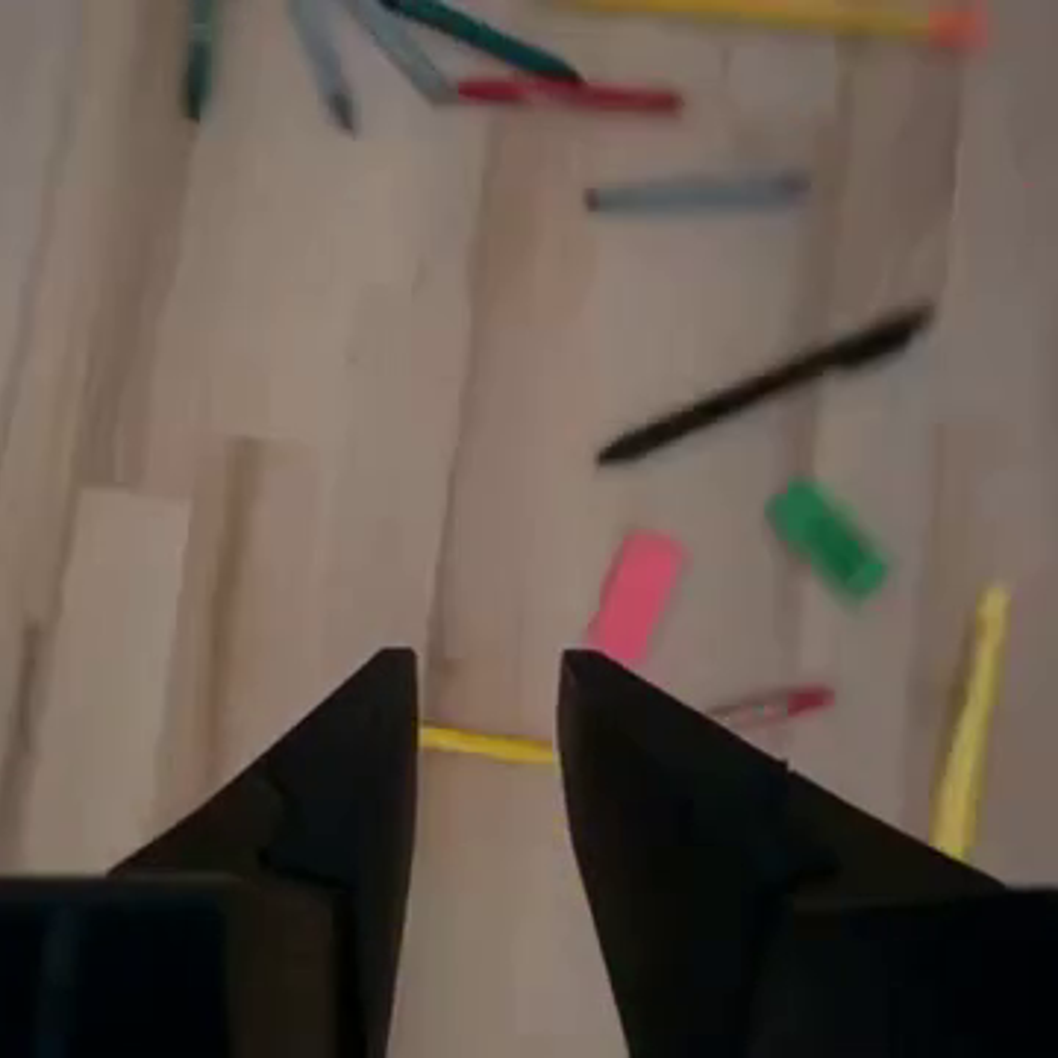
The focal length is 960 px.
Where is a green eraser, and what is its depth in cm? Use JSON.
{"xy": [812, 524], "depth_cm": 36.0}
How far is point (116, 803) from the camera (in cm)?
34.0
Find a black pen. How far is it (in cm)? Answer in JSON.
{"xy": [859, 351], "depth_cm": 37.0}
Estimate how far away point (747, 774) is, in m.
0.073
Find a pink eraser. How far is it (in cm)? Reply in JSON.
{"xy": [642, 577], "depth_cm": 35.5}
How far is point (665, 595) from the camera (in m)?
0.354
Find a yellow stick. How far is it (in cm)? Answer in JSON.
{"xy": [956, 803], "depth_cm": 35.4}
